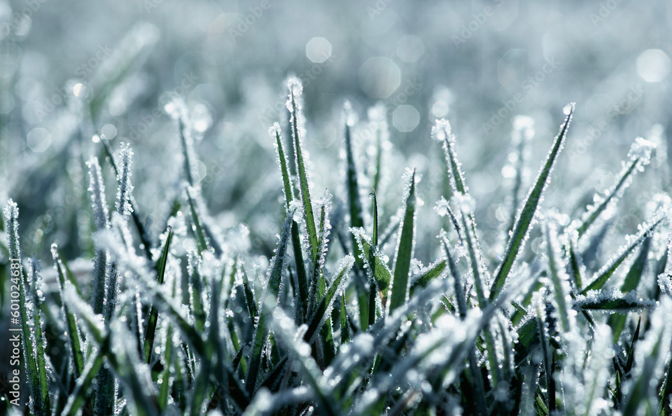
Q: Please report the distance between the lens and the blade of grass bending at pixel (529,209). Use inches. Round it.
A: 7 inches.
